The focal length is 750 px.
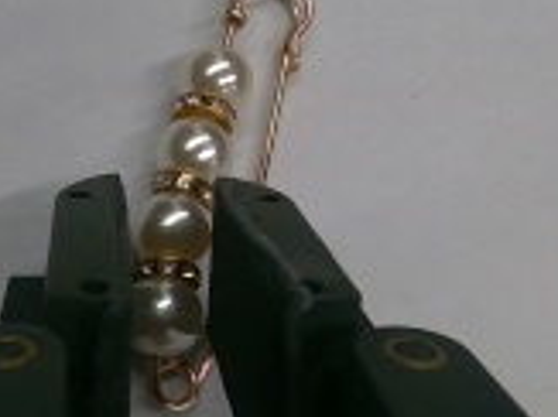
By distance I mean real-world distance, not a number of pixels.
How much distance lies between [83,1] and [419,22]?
62mm

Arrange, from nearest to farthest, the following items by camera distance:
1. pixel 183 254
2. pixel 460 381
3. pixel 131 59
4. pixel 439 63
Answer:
pixel 460 381 → pixel 183 254 → pixel 131 59 → pixel 439 63

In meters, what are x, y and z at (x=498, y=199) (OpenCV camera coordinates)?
(0.037, -0.001, 0.140)

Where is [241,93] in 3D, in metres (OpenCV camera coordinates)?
(-0.006, -0.018, 0.121)

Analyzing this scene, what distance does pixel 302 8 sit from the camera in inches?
5.30

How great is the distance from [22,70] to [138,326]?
0.161ft

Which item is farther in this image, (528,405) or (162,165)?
(528,405)

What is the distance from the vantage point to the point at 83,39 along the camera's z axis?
4.66 inches

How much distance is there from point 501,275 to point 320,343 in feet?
0.213

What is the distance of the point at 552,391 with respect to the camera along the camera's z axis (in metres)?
0.134

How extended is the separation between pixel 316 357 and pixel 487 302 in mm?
61

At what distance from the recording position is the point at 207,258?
99 mm

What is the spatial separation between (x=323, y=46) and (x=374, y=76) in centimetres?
1.1

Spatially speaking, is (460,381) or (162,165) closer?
(460,381)

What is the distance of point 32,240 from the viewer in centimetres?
10.6

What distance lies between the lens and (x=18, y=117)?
4.35 inches

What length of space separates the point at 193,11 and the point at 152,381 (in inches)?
2.59

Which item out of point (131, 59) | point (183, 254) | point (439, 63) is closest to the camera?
point (183, 254)

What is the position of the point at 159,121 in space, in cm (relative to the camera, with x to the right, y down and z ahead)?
(-1.9, -1.4, 11.9)

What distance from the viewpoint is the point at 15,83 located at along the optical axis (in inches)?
4.40

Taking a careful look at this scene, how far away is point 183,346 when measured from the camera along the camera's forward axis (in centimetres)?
9.2

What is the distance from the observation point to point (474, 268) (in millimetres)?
135

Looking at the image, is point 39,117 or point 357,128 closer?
point 39,117
